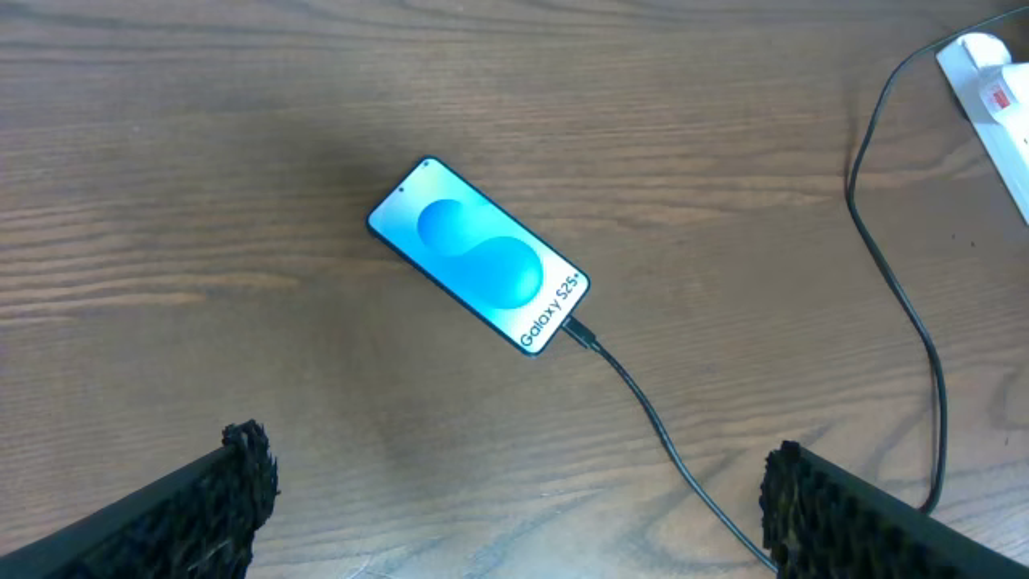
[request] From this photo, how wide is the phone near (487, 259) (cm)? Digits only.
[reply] 7.3
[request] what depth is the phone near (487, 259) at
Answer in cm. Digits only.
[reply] 37.6
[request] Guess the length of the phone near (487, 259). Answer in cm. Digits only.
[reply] 15.3
